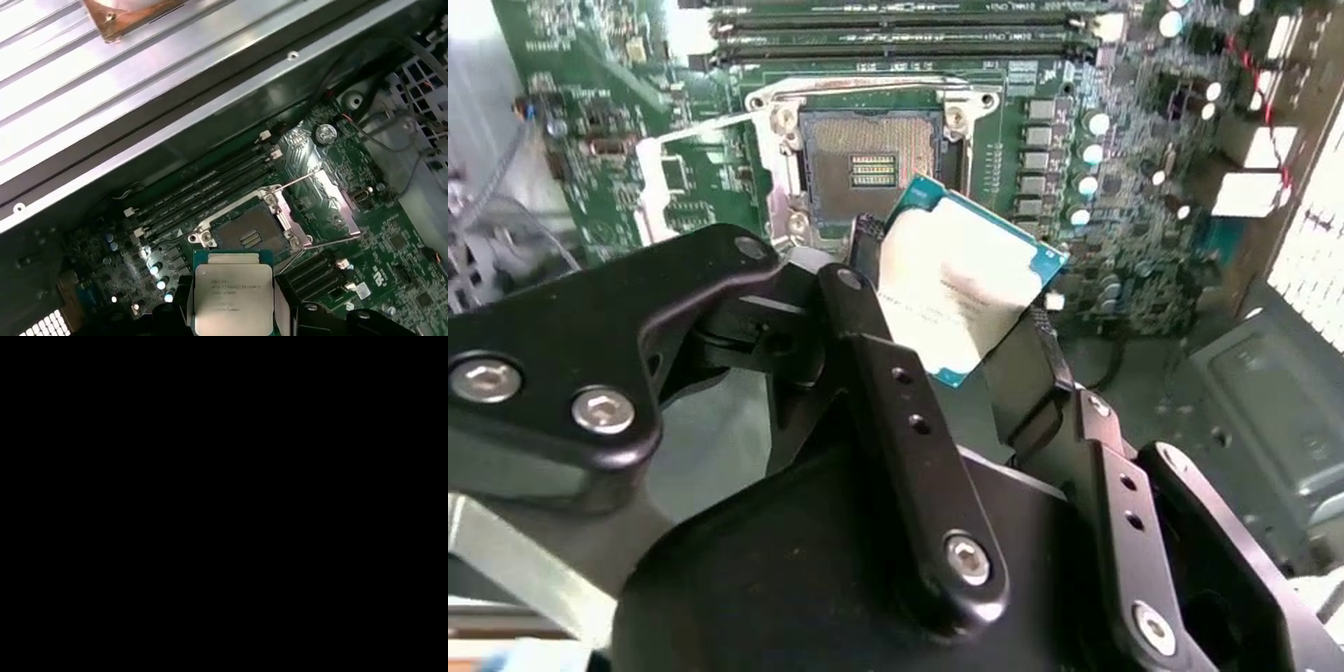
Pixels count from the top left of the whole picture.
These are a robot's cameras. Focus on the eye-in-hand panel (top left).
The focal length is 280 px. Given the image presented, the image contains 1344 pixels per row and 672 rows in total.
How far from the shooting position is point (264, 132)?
0.254 metres

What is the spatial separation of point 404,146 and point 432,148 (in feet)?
0.082

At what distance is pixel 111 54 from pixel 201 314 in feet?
0.915

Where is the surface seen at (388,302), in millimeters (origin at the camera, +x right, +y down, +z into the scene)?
(155, 123, 258)

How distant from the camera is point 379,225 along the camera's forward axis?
26.4 centimetres

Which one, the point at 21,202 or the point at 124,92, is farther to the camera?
the point at 124,92

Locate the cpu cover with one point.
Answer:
(339, 201)

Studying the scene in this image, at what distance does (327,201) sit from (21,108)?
1.092 feet

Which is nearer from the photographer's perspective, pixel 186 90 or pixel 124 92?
pixel 186 90

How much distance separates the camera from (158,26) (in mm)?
302

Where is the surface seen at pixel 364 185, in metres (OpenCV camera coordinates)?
(0.136, 0.013, 0.268)

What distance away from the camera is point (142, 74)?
298 mm

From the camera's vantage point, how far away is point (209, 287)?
14.6cm

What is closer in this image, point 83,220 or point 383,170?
point 83,220

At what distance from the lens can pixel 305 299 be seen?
25.2cm

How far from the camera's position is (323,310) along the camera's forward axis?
10.7 cm

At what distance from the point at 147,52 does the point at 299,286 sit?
28.5 cm

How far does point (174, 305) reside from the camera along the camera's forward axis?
0.109m
